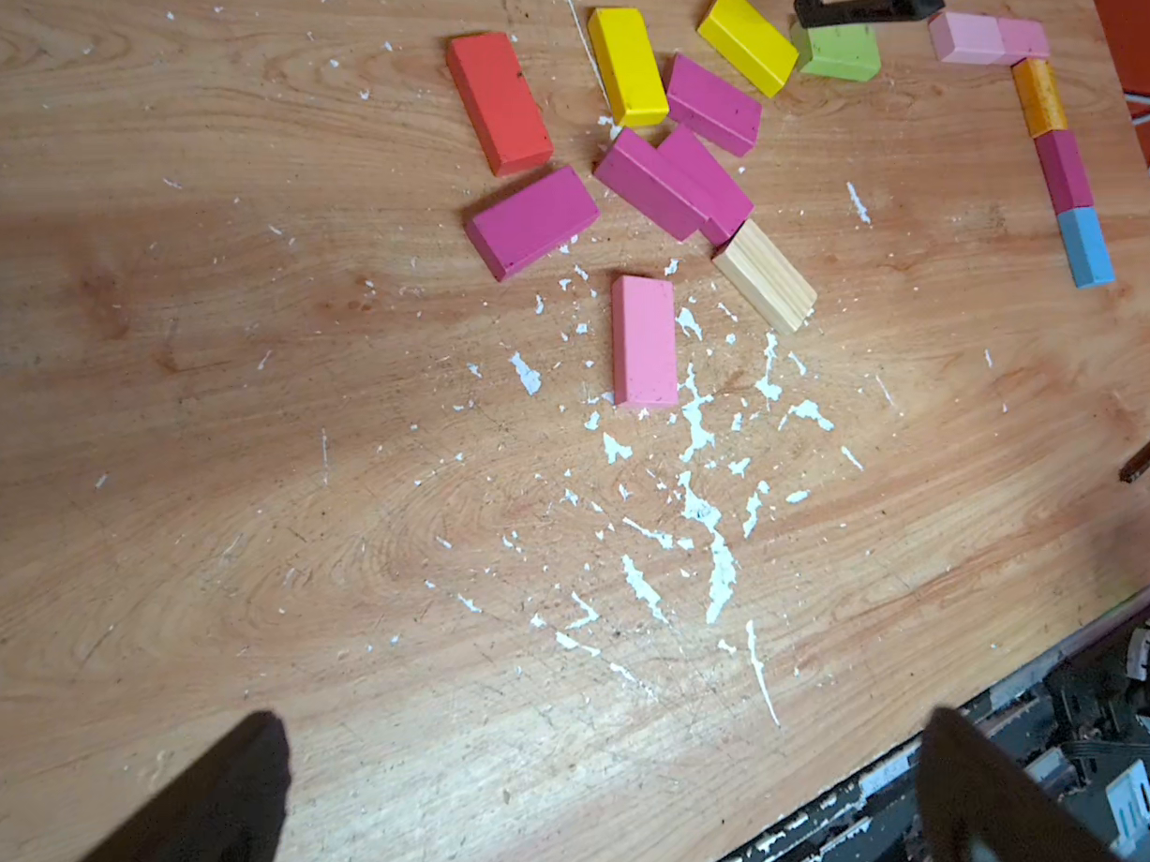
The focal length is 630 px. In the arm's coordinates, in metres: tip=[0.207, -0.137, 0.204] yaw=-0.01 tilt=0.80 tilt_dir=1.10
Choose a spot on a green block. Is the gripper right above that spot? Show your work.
Green block: at (842, 52)
Going straight down, the gripper lands at: (415, 620)
Gap right in the picture ~ 0.242 m
Gap up in the picture ~ 0.316 m
Picture right, in the arm's axes = (cos(yaw), sin(yaw)) = (cos(-0.01), sin(-0.01)) = (1.000, -0.010)
Picture up, in the arm's axes = (-sin(yaw), cos(yaw)) = (0.010, 1.000)
Move = gap right * picture right + gap up * picture up = 0.242 * (1.000, -0.010) + 0.316 * (0.010, 1.000) = (0.245, 0.314) m
Goal = tip + move = (0.207, -0.137) + (0.245, 0.314) = (0.452, 0.177) m
Distance to move = sqrt(0.245**2 + 0.314**2) = 0.398 m
Lined up (within 0.02 m)? 0.398 >= 0.02, so no
